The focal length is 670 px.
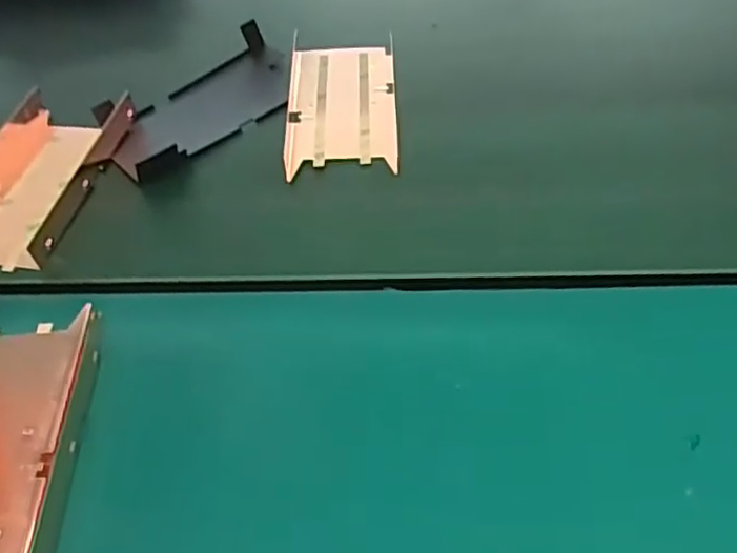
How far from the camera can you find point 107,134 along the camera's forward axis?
0.52 metres

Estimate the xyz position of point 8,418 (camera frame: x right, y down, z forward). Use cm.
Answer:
(-24.7, 9.8, 46.3)

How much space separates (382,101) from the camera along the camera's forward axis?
1.793 feet

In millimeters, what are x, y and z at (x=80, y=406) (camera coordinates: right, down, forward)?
(-163, 74, 381)

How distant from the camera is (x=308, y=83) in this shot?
0.56 meters

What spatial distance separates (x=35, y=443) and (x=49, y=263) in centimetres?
15.9

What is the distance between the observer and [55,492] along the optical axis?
34.1cm

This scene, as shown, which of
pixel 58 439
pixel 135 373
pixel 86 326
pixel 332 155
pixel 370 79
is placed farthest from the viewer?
pixel 370 79

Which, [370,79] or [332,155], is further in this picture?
[370,79]

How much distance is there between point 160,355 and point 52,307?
0.08 meters

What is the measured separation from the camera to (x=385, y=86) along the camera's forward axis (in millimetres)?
554

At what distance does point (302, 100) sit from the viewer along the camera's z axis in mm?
555

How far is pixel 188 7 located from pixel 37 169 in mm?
365

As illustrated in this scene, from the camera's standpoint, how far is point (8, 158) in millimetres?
531

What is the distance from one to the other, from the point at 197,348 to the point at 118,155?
0.17 meters

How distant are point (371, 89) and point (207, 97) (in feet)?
0.47

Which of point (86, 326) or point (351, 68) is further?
point (351, 68)

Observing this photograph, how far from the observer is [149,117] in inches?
22.01

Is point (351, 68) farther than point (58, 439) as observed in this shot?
Yes

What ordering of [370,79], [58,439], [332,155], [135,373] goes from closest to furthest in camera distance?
1. [58,439]
2. [135,373]
3. [332,155]
4. [370,79]

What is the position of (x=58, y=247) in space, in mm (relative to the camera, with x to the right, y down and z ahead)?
(-218, -20, 473)

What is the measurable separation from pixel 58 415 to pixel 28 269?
14.7 centimetres

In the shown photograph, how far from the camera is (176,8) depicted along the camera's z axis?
31.20 inches
